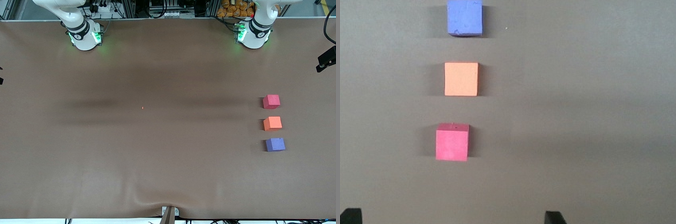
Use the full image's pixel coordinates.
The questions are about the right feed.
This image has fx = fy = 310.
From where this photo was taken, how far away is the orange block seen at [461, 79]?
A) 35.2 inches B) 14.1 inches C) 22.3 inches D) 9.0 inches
C
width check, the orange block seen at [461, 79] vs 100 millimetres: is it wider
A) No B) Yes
A
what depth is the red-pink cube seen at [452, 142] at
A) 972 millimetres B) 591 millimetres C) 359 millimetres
B
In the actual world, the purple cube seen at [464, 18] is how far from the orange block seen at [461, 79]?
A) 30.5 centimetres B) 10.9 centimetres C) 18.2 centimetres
B
